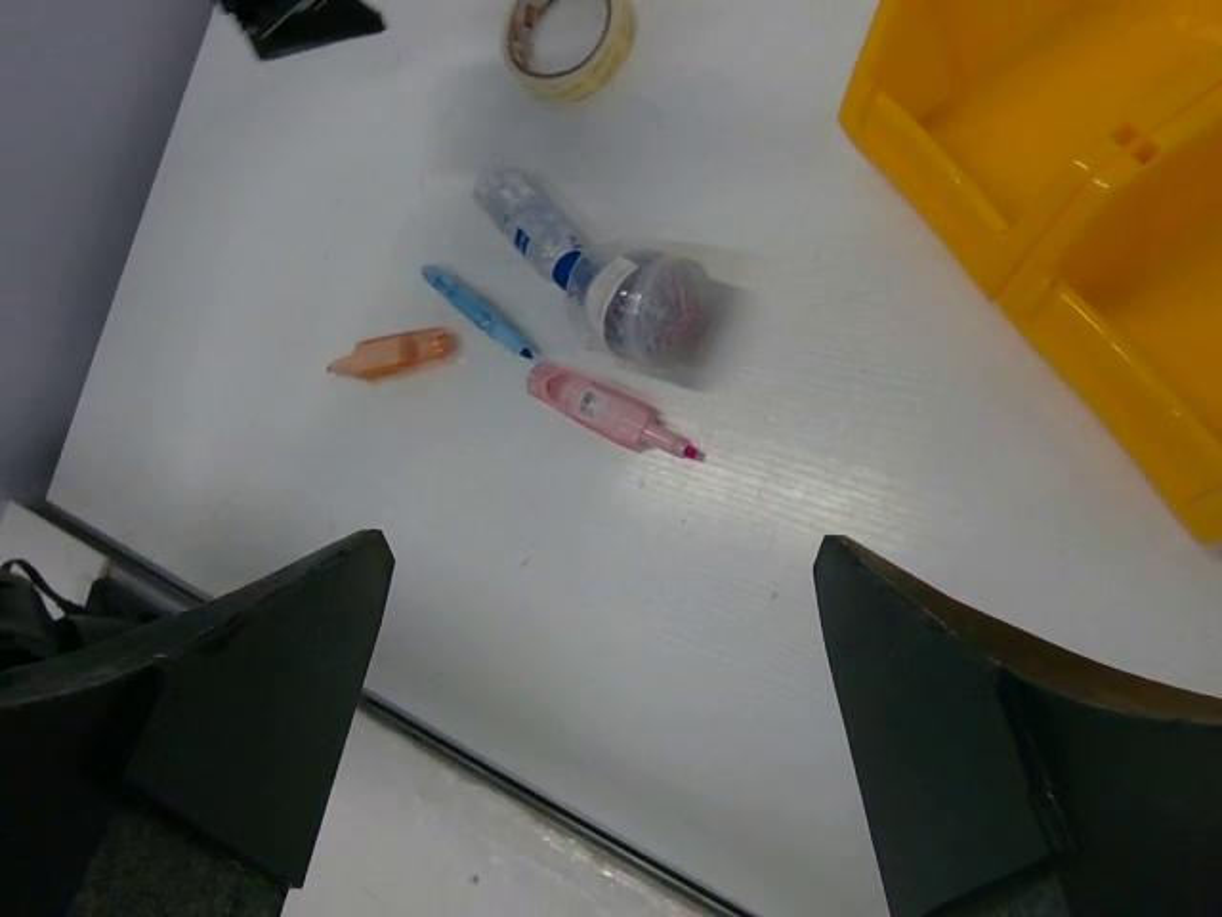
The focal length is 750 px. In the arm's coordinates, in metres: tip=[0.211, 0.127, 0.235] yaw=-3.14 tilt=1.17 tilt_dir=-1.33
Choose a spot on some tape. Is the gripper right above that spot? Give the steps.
Tape: pixel (592, 75)
Going straight down, the gripper lands at: (857, 599)
Error right in the image: about -0.134 m
Error up in the image: about 0.319 m
Image right, in the arm's axes = (cos(yaw), sin(yaw)) = (cos(-3.14), sin(-3.14)) = (-1.000, -0.002)
Image up, in the arm's axes = (-sin(yaw), cos(yaw)) = (0.002, -1.000)
Move = error right * image right + error up * image up = -0.134 * (-1.000, -0.002) + 0.319 * (0.002, -1.000) = (0.135, -0.319) m
Goal = tip + move = (0.211, 0.127) + (0.135, -0.319) = (0.346, -0.192) m
Distance to move = sqrt(0.135^2 + (-0.319)^2) = 0.346 m
Lined up (within 0.02 m)? 0.346 >= 0.02, so no
